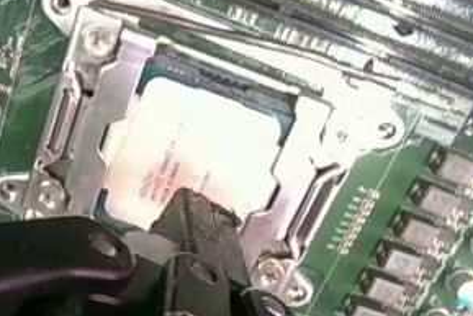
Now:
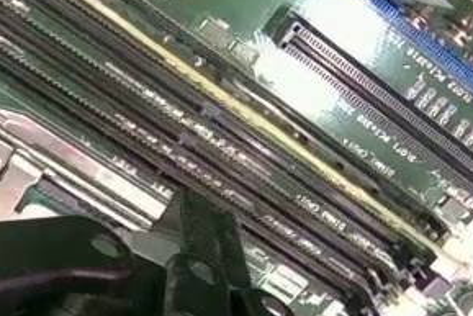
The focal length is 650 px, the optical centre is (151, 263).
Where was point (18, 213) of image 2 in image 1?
[140, 96]
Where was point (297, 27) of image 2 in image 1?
out of view
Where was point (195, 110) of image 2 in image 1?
out of view
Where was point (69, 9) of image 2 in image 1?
out of view
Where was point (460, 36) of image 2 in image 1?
out of view
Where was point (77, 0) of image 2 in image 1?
out of view
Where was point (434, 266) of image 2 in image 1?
out of view
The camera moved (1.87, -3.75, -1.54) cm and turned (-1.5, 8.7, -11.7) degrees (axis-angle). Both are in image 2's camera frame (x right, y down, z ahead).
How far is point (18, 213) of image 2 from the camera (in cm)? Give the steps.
In image 1: (140, 96)
Lens distortion: small
Corrected for the turn = (140, 96) rotated by (1.5, -8.7, 11.7) degrees = (77, 67)
Disparity in y = 67 − 213 = -146 px
Pixels from centre = 67 − 263 = -196 px
Depth = (focal length × move down − pixels from centre × move ahead) ÷ disparity = (650 × (-3.75) − (-196) × (-1.54)) ÷ (-146) = (-2437.5 − 301.84) ÷ (-146) = -2739.34 ÷ (-146) = 18.8 cm
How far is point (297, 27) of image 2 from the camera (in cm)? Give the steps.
In image 1: out of view, so can't triangulate
Depth ≈ 15.9 cm
